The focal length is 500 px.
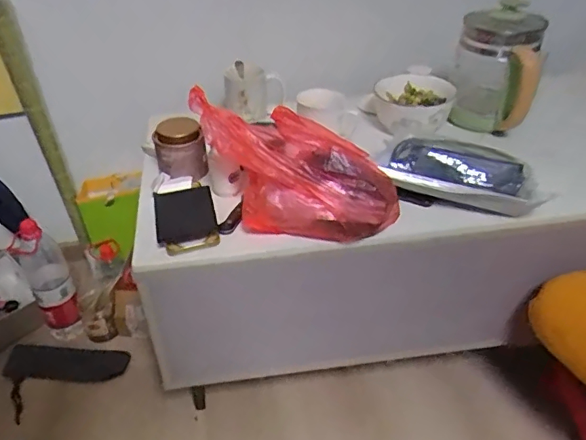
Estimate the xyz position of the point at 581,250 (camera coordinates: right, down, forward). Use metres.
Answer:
(0.431, 0.046, 0.787)

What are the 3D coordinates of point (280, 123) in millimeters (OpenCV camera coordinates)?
(-19, -139, 723)

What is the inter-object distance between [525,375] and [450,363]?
0.407 ft

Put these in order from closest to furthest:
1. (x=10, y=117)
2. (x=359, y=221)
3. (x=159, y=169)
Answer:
(x=359, y=221), (x=159, y=169), (x=10, y=117)

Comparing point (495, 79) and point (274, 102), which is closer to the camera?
point (495, 79)

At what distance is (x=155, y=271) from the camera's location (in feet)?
2.31

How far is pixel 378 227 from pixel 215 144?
10.15 inches

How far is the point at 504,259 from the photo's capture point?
0.73m

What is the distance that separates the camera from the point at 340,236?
2.345 ft

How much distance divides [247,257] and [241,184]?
0.11m

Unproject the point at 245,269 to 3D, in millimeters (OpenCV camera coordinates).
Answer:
(-70, 74, 741)

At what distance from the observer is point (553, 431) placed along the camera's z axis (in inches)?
33.91

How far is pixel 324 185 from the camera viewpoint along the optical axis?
0.69 m

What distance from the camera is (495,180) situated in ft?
2.40

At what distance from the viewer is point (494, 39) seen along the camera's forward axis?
0.79 meters

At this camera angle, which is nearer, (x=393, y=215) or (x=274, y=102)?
(x=393, y=215)

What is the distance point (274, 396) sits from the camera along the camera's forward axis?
3.201 feet

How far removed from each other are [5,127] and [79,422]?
63.5cm

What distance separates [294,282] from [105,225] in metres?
0.61

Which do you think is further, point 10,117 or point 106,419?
point 10,117

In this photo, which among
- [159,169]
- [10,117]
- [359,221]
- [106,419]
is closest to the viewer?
[359,221]

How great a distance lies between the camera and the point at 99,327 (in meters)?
1.06

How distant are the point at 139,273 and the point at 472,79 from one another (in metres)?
0.66
